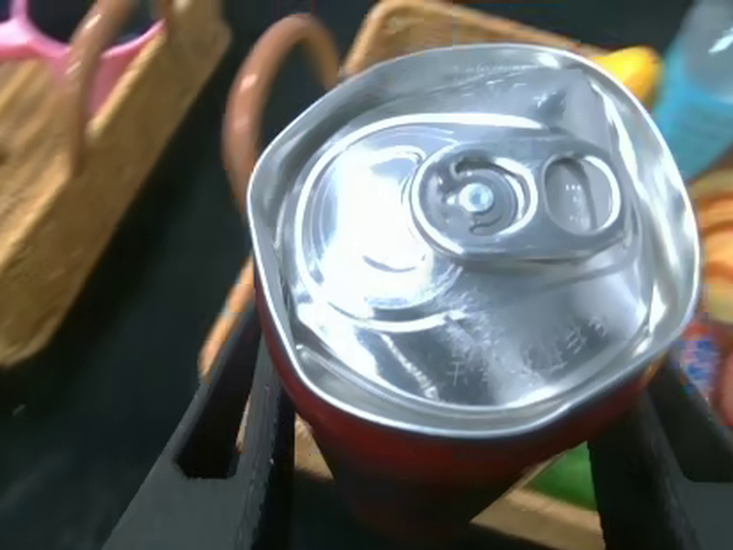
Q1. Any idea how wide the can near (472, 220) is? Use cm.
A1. Around 7.0 cm.

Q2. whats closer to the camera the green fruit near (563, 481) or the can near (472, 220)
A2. The can.

